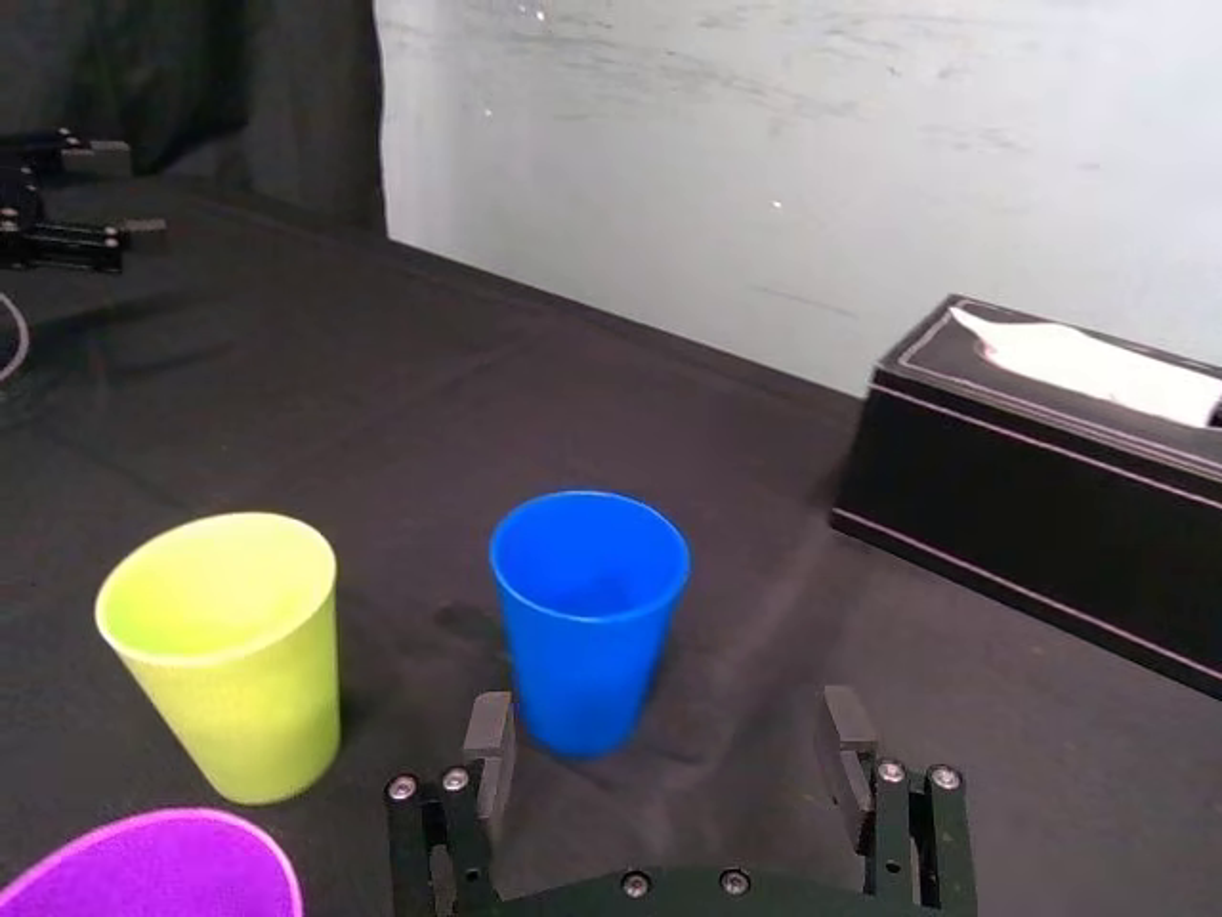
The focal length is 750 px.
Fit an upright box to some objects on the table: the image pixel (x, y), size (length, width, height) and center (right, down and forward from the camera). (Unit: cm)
- yellow-green plastic cup: [226, 623], [6.2, 6.1, 8.3], [-11.8, 7.1, 24.4] cm
- blue plastic cup: [590, 585], [6.5, 6.2, 8.4], [-0.8, 6.3, 26.7] cm

